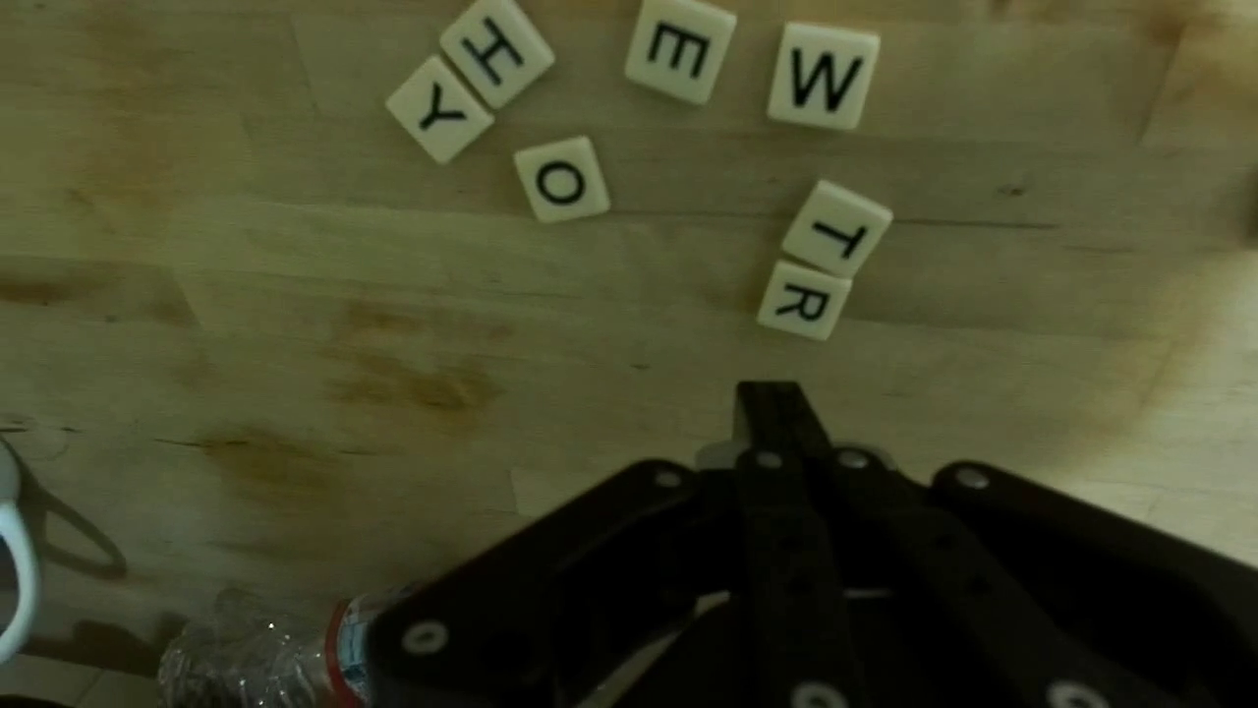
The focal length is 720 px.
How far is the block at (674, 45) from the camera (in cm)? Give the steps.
Real span ≈ 1.9 cm
Opposite edges: (634, 32), (723, 61)
Span in pixels = √((723 - 634)² + (61 - 32)²) = 94 px
Distance from the camera = focal length · real span / span in pixels = 720 · 1.9 / 94 = 14.6 cm
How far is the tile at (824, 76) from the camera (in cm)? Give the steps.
Real span ≈ 1.9 cm
Opposite edges: (776, 68), (868, 85)
Span in pixels = √((868 - 776)² + (85 - 68)²) = 94 px
Distance from the camera = focal length · real span / span in pixels = 720 · 1.9 / 94 = 14.6 cm
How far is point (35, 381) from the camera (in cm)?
26.3
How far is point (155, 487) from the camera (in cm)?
29.1
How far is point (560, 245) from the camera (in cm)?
18.6
